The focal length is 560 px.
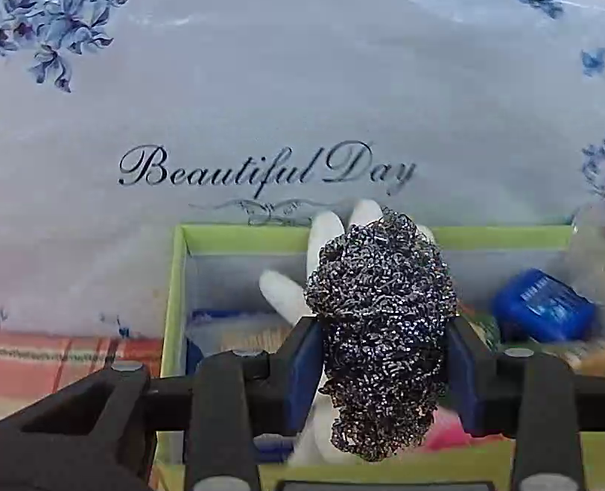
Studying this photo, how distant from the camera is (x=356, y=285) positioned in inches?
5.87

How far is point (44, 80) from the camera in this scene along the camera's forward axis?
26.6 centimetres

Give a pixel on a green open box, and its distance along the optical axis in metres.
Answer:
[174,287], 0.288 metres

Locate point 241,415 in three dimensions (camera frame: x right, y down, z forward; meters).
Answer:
(-0.010, 0.027, 0.085)

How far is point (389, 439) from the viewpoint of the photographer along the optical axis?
0.138 metres

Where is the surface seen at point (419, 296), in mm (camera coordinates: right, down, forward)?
(31, 14, 145)

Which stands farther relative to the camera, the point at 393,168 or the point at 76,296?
the point at 76,296

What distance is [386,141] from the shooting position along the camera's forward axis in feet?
1.014

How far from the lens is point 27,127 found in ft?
0.918

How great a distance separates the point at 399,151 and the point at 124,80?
0.160 metres

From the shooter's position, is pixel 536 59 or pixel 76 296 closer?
pixel 536 59

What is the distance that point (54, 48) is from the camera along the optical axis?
0.256m

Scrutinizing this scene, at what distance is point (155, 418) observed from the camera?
97 mm

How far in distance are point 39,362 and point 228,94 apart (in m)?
0.223

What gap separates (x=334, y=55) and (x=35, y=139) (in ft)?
0.570

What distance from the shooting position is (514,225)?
354 mm

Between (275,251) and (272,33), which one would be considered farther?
(275,251)

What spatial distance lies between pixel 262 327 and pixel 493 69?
19.9cm
